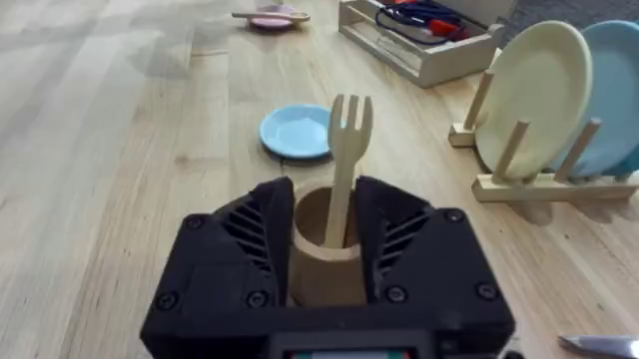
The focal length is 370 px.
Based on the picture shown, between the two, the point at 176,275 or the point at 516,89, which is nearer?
the point at 176,275

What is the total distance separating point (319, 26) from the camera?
0.537 metres

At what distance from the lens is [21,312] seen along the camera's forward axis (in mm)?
214

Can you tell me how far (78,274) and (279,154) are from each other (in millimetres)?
169

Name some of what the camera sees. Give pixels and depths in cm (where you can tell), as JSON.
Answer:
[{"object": "wooden utensil", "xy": [267, 13]}, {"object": "tan ribbed container", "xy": [321, 261], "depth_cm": 18.9}, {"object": "light-wood fork", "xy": [347, 150]}]

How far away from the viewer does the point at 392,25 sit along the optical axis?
1.518ft

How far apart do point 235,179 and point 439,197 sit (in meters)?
0.165

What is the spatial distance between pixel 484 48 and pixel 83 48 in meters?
0.494

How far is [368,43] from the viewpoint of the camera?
47.5cm

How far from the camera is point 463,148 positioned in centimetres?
33.6

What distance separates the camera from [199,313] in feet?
0.346

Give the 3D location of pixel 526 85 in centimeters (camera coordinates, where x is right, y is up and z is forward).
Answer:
(15.0, 6.6, 27.0)

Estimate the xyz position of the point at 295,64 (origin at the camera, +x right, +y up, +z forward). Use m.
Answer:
(-0.036, 0.135, 0.448)

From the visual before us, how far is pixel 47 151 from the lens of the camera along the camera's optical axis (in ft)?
1.048

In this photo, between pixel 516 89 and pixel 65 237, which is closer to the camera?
pixel 65 237

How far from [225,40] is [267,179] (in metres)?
0.281

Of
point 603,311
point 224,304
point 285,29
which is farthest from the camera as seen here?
point 285,29

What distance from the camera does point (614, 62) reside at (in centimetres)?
25.5
